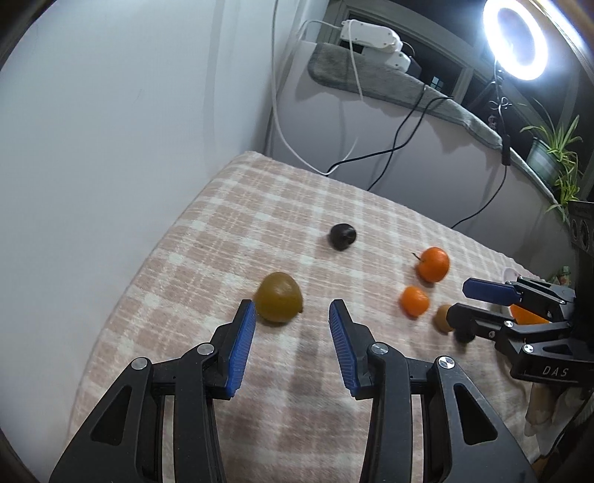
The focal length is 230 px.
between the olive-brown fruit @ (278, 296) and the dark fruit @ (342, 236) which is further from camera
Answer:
The dark fruit
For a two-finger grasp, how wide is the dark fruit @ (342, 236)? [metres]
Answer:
0.027 m
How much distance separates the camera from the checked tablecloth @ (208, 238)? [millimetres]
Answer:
184 mm
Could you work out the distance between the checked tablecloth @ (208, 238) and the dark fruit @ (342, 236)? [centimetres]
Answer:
11.9 cm
